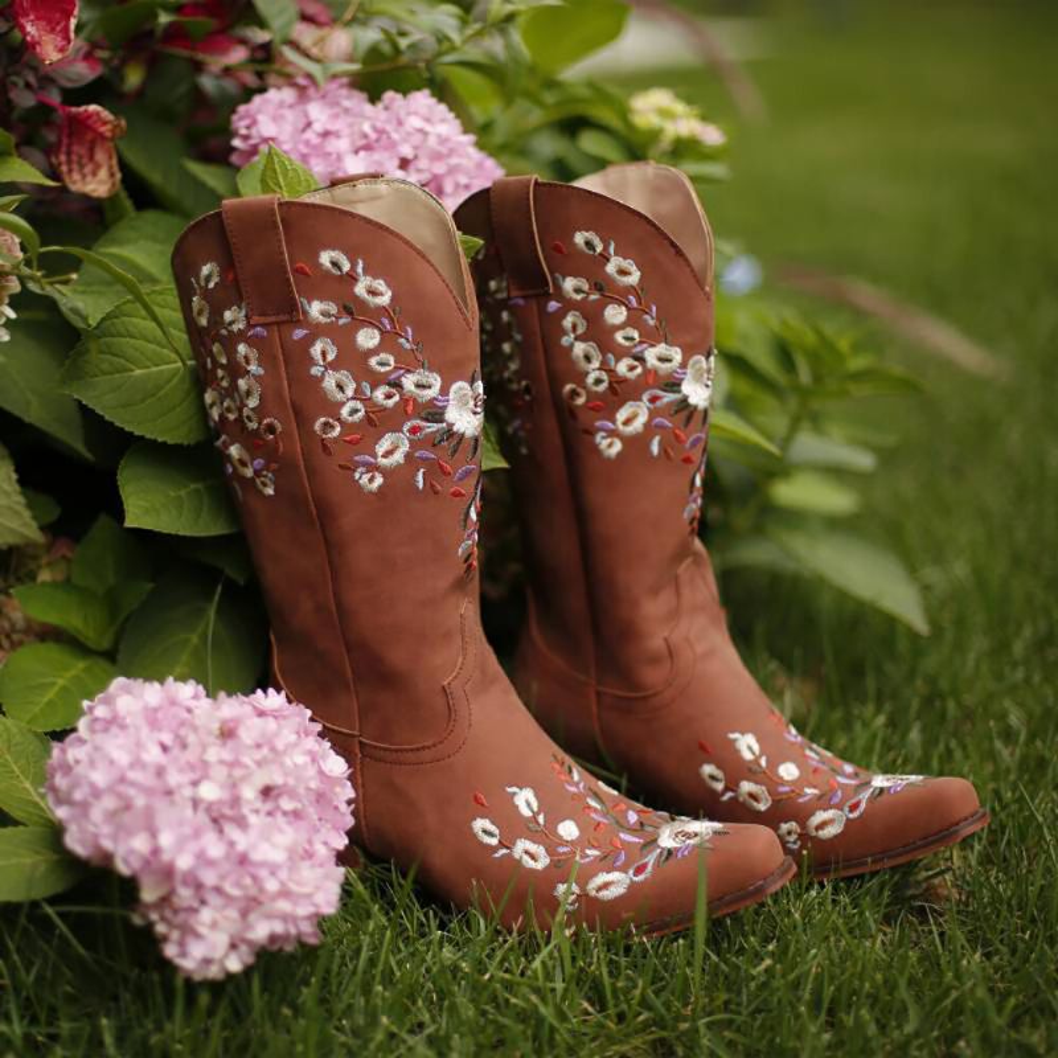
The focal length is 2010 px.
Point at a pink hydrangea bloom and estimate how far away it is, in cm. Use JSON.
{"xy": [208, 816], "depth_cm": 87.3}
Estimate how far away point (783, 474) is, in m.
1.318
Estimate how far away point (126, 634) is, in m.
1.064
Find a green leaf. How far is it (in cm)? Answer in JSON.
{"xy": [856, 569], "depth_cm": 129.1}
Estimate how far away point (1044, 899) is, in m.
0.991
